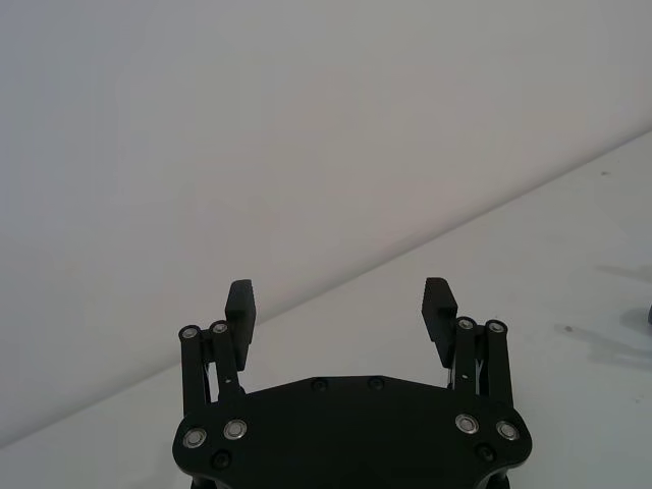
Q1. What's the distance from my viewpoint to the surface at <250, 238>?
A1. ~13.2 in

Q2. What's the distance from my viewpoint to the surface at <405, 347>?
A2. ~11.2 in

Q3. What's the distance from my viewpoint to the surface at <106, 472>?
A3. ~9.2 in

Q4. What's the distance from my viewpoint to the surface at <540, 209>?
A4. ~16.5 in

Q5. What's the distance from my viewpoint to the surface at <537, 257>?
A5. ~13.6 in

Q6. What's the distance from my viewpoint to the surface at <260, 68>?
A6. ~11.6 in

